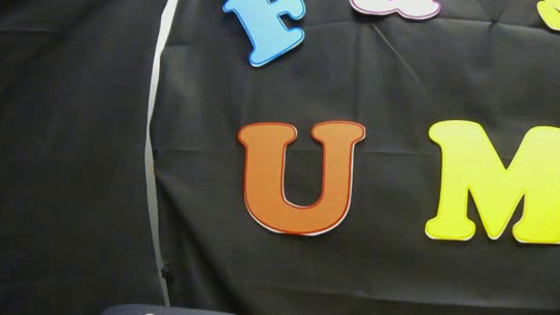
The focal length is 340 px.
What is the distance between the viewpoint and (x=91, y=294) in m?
0.72

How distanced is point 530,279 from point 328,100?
0.66 meters

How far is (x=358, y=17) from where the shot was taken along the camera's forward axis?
774mm

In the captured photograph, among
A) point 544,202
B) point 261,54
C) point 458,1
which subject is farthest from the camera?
point 261,54

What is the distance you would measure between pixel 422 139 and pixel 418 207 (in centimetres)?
16.8

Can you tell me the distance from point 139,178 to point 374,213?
65.1 cm

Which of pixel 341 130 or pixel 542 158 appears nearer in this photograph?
pixel 542 158

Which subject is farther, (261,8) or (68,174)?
(261,8)

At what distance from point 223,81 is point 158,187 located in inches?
14.96

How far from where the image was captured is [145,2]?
2.903ft

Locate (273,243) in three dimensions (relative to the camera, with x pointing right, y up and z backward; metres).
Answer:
(-0.019, -0.233, -0.772)

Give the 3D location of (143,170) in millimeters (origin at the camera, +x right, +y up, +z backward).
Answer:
(-397, -29, -901)

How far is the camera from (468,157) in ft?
2.01

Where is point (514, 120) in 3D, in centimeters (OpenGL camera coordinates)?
(48.9, 11.5, -57.5)

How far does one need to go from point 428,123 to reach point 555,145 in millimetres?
293

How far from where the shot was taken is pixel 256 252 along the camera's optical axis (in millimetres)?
785

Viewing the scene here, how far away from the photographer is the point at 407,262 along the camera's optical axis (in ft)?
2.06

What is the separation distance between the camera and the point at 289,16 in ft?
2.79

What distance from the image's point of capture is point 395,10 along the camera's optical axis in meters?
0.72

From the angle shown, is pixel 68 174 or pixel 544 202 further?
pixel 68 174

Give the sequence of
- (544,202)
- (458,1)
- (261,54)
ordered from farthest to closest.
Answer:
(261,54) → (458,1) → (544,202)

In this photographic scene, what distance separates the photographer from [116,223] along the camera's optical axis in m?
0.82

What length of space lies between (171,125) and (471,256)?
858mm
